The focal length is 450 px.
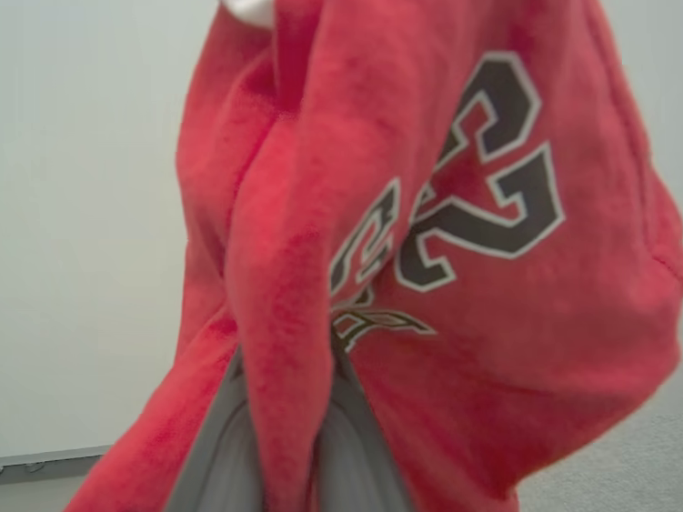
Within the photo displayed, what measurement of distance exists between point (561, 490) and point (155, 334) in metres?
0.654

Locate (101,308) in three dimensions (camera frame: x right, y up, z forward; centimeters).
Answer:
(-42.5, -9.4, 73.3)

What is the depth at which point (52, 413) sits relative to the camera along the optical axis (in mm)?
755

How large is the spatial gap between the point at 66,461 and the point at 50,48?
0.805 m

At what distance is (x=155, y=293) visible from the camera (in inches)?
29.60

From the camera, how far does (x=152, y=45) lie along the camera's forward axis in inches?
25.98

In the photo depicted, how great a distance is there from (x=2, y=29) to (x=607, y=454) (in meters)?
0.901

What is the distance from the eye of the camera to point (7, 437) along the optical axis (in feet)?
2.440

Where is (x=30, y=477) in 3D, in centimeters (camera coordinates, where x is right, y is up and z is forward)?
(-63.4, -45.7, 80.1)

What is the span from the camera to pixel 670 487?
0.347 metres

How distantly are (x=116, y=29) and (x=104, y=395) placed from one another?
0.633 metres

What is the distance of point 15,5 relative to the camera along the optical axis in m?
0.594

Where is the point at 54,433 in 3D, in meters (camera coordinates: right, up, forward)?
(-0.549, -0.342, 0.765)

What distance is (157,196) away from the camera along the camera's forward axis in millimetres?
715

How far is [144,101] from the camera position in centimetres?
67.6

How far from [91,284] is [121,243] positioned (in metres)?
0.093

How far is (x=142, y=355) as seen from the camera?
771mm

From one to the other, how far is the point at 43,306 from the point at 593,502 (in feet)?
2.615
